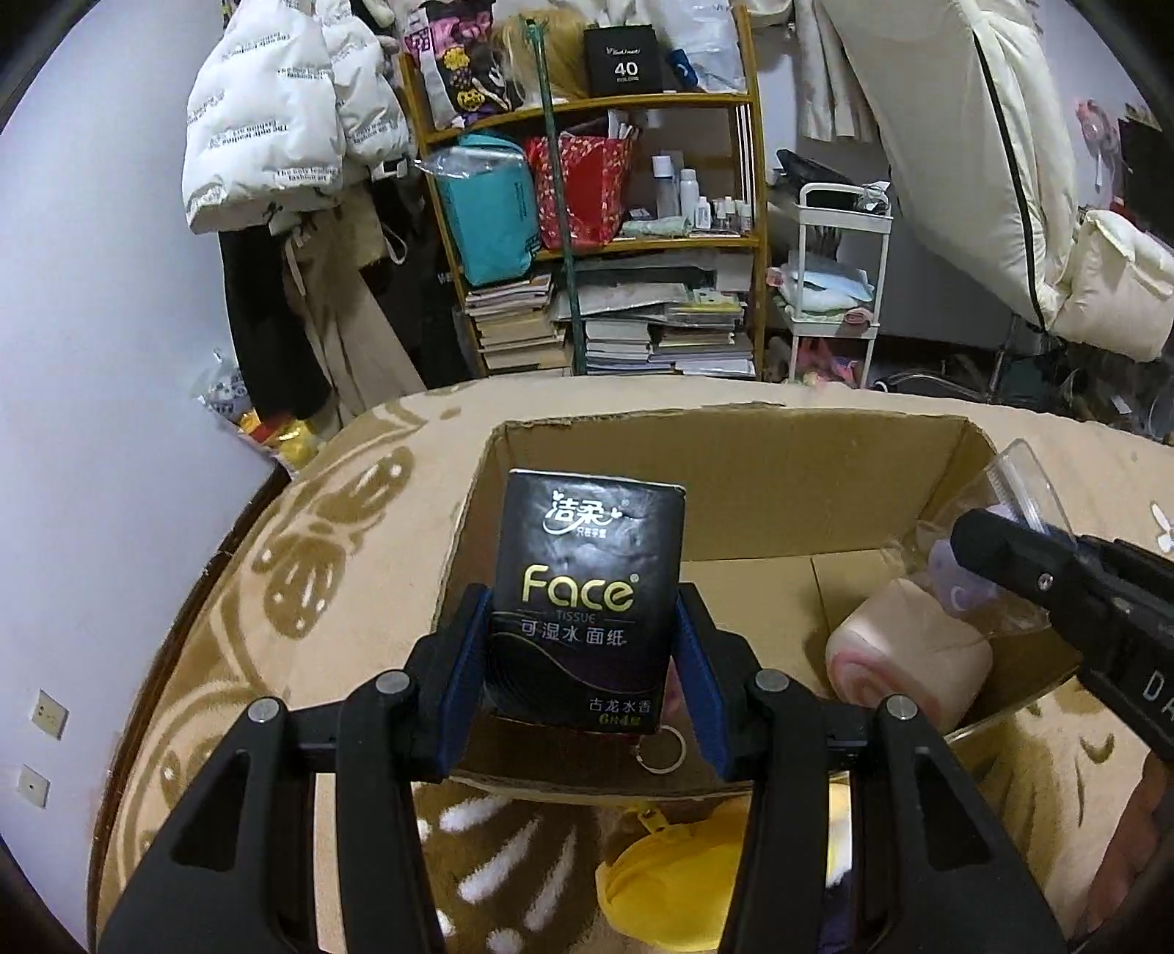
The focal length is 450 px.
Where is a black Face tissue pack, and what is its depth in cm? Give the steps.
Location: (588, 551)
Endpoints: (493, 593), (674, 612)
Span in the image = sqrt((674 - 493)**2 + (612 - 593)**2) = 182 px
True span ~ 4.4 cm
Depth = focal length * true span / span in the image = 450 * 4.4 / 182 = 10.9 cm
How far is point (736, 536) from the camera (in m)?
0.241
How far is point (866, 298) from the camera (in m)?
0.726
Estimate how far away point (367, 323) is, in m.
0.893
